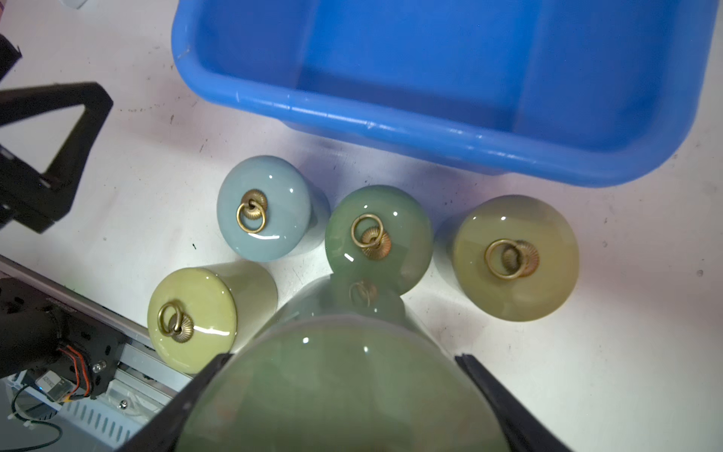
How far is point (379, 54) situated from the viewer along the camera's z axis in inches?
11.28

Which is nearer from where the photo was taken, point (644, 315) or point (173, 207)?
point (644, 315)

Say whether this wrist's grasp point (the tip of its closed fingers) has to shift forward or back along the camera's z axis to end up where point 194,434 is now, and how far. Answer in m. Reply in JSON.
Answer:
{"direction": "back", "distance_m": 0.041}

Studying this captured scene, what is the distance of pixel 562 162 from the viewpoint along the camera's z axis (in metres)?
0.14

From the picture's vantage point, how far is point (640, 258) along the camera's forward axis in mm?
238

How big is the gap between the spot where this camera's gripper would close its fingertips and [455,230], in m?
0.13

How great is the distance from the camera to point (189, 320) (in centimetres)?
20.6

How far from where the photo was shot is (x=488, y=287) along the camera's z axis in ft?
0.57

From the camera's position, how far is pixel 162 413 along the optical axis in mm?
66

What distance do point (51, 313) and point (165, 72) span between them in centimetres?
31.2

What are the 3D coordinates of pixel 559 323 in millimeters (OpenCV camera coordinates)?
(203, 88, 244)

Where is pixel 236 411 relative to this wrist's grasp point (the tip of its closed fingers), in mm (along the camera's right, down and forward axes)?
(-23, -16, -45)

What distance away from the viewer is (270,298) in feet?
0.90

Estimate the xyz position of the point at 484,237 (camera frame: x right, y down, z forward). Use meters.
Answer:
(0.091, 0.008, 0.171)

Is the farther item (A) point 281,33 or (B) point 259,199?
(A) point 281,33

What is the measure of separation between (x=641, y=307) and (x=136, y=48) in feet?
2.10

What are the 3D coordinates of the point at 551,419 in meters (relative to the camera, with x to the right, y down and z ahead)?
(0.192, 0.173, 0.241)

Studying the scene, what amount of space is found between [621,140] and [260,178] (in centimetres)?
24.1

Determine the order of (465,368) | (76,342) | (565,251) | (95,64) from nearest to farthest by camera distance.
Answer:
(465,368) → (565,251) → (76,342) → (95,64)

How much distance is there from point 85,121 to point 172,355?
0.17 meters

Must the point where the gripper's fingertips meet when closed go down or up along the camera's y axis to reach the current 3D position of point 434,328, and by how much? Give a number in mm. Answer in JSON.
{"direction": "down", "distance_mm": 49}

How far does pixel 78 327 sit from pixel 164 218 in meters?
0.16

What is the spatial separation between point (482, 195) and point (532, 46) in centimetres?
15.3

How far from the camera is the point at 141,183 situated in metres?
0.33

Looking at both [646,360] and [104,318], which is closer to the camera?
[646,360]

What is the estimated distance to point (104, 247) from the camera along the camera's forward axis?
32.8 cm

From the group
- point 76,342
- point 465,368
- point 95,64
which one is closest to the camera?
point 465,368
